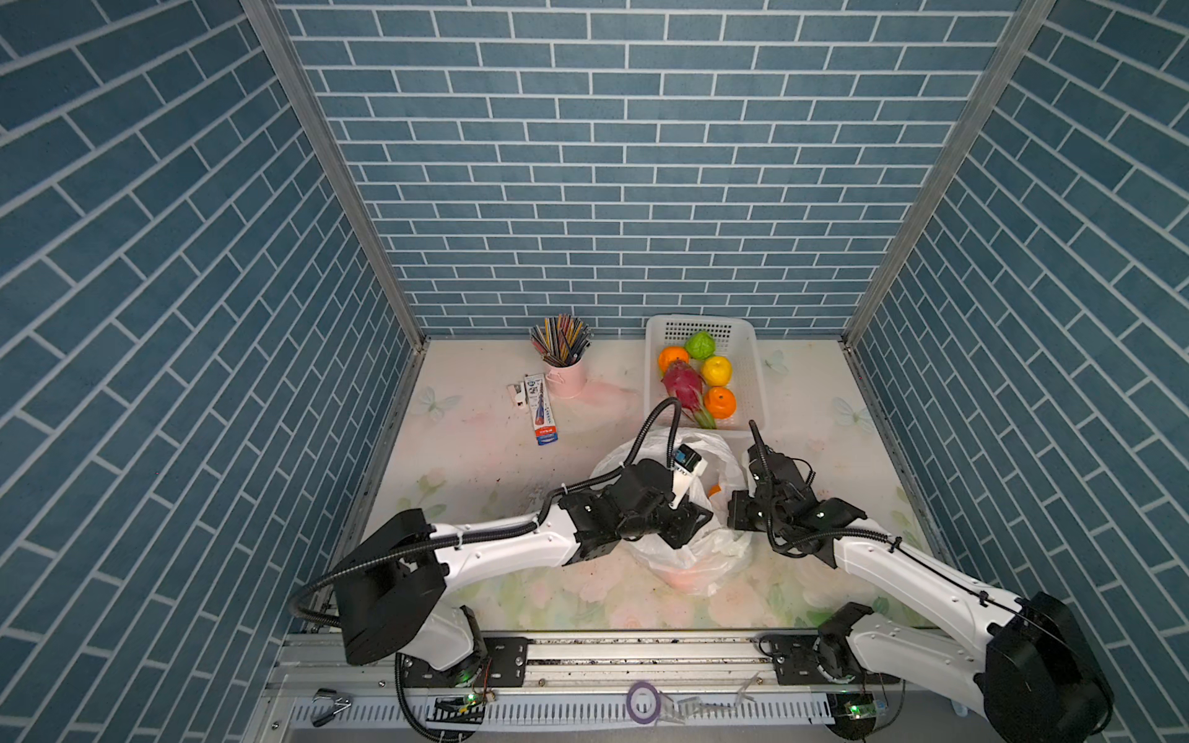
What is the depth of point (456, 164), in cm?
90.9
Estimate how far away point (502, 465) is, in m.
1.004
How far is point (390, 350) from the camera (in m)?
1.147
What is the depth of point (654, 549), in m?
0.748
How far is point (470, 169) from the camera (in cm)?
91.9
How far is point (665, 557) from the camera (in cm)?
74.5
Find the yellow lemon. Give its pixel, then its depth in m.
(716, 369), 1.080 m
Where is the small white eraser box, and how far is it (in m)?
(518, 396), 1.082 m
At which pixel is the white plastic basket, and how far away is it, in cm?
(736, 338), 116.1 cm
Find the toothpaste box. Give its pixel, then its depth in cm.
(540, 404), 107.9 cm
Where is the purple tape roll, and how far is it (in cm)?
(637, 685), 73.9 cm
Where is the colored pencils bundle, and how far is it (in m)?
(560, 340), 1.055 m
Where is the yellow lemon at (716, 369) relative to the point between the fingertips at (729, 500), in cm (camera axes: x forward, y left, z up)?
21.1, -2.1, 25.5
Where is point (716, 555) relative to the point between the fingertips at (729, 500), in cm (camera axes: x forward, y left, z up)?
-6.9, 4.0, -7.8
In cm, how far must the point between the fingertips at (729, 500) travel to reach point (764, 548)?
11.8
